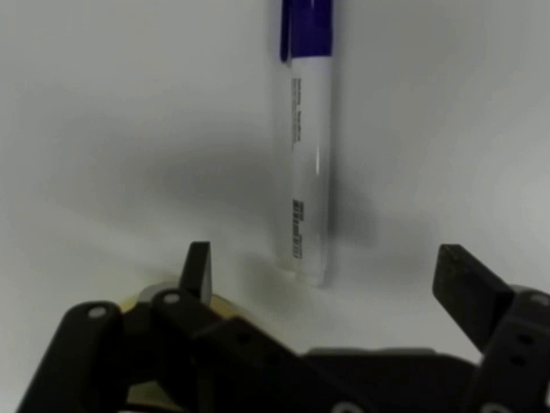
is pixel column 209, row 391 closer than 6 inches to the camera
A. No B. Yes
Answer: B
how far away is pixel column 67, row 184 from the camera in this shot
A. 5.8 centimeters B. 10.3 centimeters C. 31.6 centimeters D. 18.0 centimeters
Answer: D
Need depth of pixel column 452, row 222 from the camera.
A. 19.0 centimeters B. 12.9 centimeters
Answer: A
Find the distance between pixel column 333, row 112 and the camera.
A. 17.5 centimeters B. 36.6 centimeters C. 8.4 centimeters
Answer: A
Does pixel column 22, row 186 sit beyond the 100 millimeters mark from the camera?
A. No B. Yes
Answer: B
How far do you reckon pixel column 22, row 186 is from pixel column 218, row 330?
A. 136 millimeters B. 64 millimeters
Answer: A
